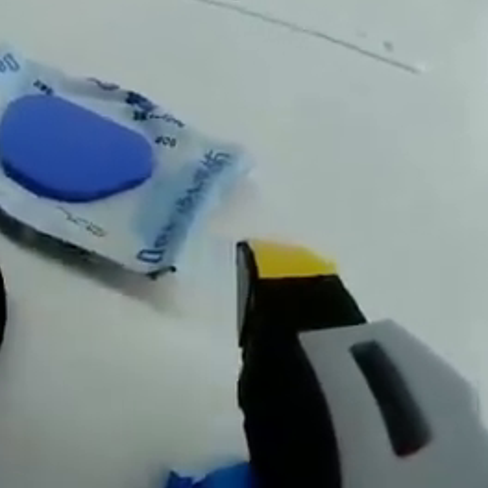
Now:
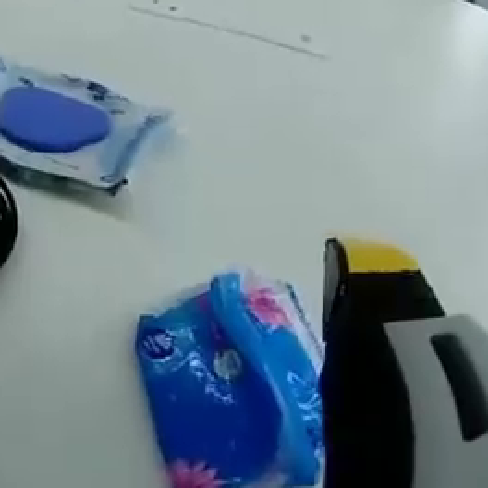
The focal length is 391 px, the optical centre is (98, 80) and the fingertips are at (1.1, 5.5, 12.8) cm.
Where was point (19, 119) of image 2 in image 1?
[26, 144]
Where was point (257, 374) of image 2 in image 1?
out of view
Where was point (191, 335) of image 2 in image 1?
out of view
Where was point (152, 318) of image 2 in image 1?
[188, 481]
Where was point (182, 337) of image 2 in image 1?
out of view
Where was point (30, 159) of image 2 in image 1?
[35, 212]
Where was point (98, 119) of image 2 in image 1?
[138, 151]
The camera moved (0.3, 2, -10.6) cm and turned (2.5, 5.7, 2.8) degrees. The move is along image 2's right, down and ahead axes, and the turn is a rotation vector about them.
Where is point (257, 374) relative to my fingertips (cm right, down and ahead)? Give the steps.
Same point in image 1: out of view, so can't triangulate
Depth by eye ≈ 13.6 cm
Right of the camera ≈ 7.6 cm
Down from the camera ≈ 14.1 cm
From the fingertips = (right, down, depth) − fingertips = (7.6, 14.1, 13.6) − (1.1, 5.5, 12.8) = (6.5, 8.6, 0.8) cm
Would the fingertips close on that exact spot? no
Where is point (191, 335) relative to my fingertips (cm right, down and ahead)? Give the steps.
Same point in image 1: out of view, so can't triangulate
Depth by eye ≈ 17.2 cm
Right of the camera ≈ 4.9 cm
Down from the camera ≈ 13.6 cm
From the fingertips = (right, down, depth) − fingertips = (4.9, 13.6, 17.2) − (1.1, 5.5, 12.8) = (3.8, 8.1, 4.4) cm
Would the fingertips close on that exact spot? no
